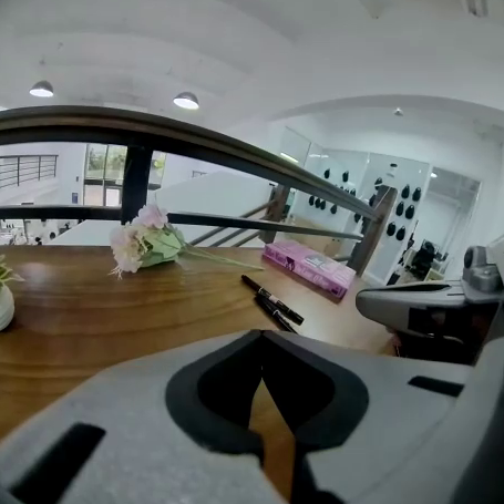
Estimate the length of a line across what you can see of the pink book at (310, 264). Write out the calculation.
Actual size ≈ 23.4 cm
Edges: (273, 243), (349, 286)
Size in the image = √((349 - 273)² + (286 - 243)²) = 87 px
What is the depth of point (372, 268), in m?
2.893
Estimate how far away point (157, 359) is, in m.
0.066
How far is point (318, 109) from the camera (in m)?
1.801
